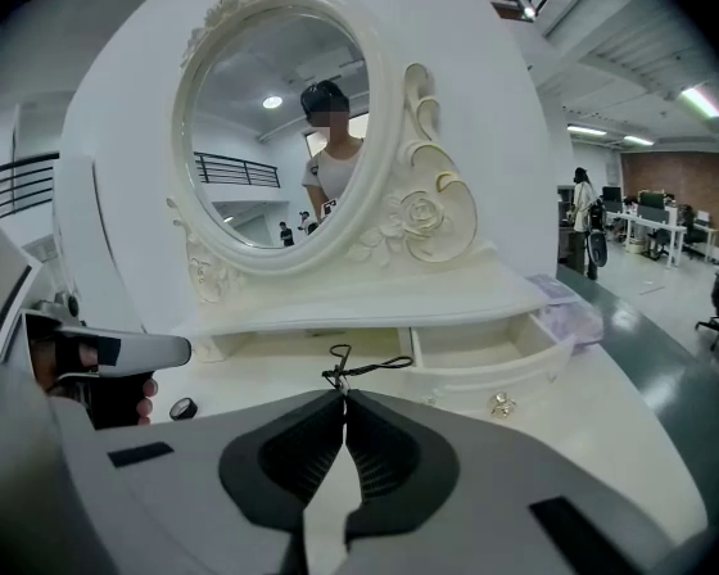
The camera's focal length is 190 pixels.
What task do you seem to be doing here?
I seem to be moving a thin dark looped item held in my gripper at a white vanity table.
Out of the spot at <480, 280> and the spot near <491, 353>, which is closer in?
the spot near <491, 353>
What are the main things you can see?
Gripper jaws, oval mirror, white vanity, drawer, dark looped item, people, desks, monitors, railing
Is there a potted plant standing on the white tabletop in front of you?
No, there isn't.
How far is it from the spot near <491, 353> over to the spot at <475, 280>?
9.9 centimeters
